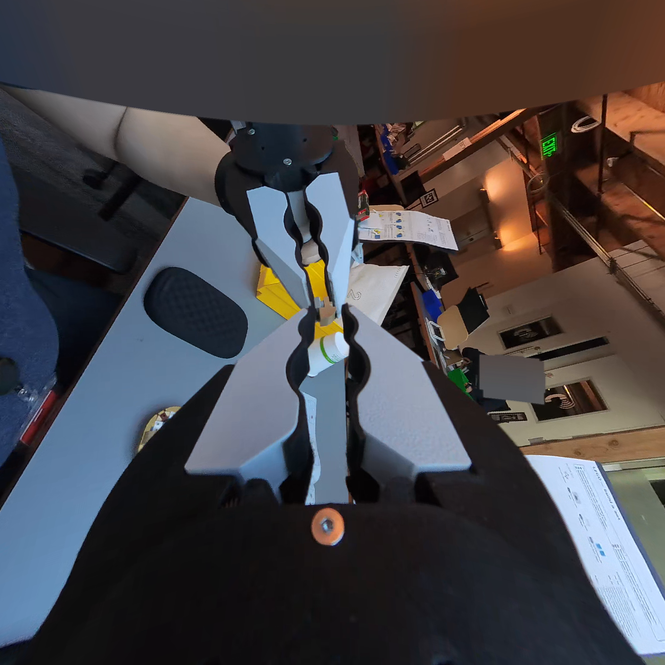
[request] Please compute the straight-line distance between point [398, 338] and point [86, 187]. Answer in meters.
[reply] 3.452 m
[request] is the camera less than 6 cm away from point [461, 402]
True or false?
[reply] false
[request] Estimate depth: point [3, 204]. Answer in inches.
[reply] 8.7 in
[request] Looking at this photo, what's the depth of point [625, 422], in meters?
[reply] 3.538 m
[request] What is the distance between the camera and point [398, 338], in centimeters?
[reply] 391.7 cm
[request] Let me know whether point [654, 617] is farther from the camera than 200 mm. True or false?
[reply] true
